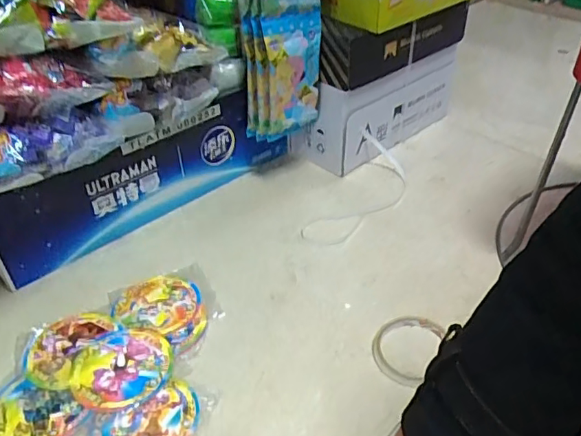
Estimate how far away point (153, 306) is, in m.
0.61
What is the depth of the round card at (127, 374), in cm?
53.9
